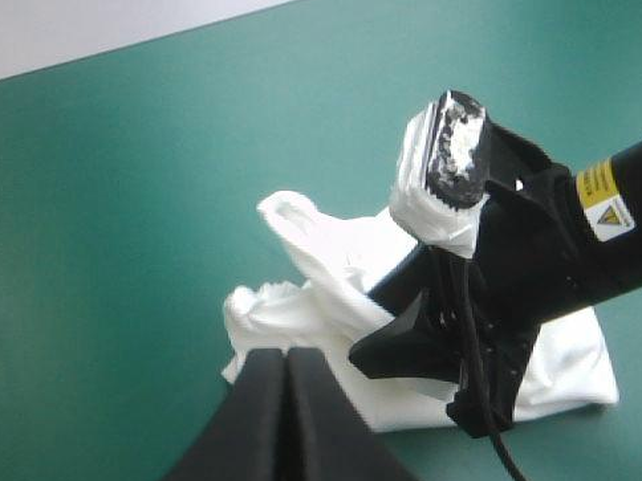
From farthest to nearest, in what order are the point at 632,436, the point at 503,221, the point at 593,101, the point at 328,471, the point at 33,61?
the point at 33,61 → the point at 593,101 → the point at 632,436 → the point at 503,221 → the point at 328,471

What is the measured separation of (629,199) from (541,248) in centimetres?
4.2

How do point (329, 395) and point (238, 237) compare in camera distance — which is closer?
point (329, 395)

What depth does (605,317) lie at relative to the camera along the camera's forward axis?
485 mm

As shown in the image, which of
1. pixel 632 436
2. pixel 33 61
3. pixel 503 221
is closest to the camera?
pixel 503 221

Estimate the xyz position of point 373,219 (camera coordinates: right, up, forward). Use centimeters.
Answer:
(4.1, 1.7, 52.2)

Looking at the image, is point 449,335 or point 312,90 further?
point 312,90

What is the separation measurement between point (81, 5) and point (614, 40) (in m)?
1.64

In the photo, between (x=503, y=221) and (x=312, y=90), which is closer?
(x=503, y=221)

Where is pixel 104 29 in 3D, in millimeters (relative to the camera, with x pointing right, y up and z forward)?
(-608, 593, 1803)

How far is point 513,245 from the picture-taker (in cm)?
31.7

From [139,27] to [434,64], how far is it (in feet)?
4.63

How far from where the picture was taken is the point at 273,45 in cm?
62.4

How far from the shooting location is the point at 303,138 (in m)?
0.57

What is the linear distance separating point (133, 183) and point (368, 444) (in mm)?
504

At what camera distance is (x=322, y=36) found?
62.8 centimetres

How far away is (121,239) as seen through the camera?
530 millimetres

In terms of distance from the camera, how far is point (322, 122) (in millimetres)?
579

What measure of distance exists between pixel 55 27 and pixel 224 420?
1.98 meters

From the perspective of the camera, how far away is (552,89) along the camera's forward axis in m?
0.59

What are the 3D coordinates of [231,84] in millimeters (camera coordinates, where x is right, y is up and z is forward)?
(-83, 146, 604)

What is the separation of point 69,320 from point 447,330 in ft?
1.00

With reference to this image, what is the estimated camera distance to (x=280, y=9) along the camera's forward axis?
646 millimetres
